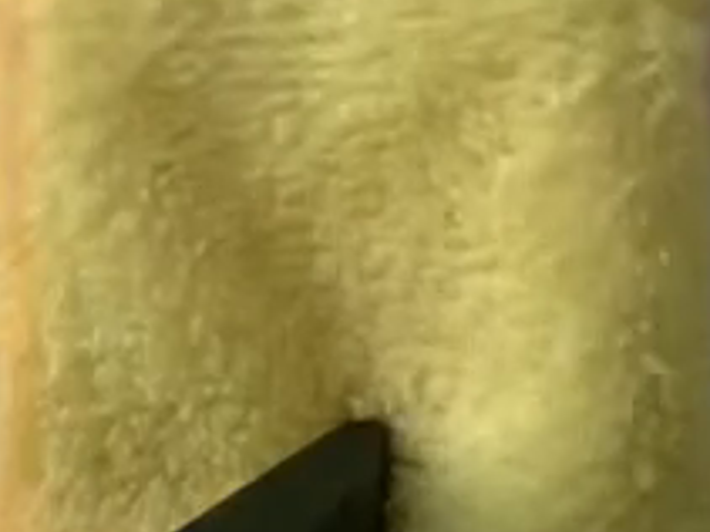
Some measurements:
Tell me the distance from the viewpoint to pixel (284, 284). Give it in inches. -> Approximately 4.2 in
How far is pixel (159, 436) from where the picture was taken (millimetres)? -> Approximately 107 mm
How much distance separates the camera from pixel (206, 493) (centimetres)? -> Approximately 10.6 cm
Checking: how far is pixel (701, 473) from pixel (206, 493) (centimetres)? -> Approximately 4.6 cm
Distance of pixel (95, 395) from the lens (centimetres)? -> Approximately 10.8 cm
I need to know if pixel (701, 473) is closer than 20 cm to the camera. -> Yep
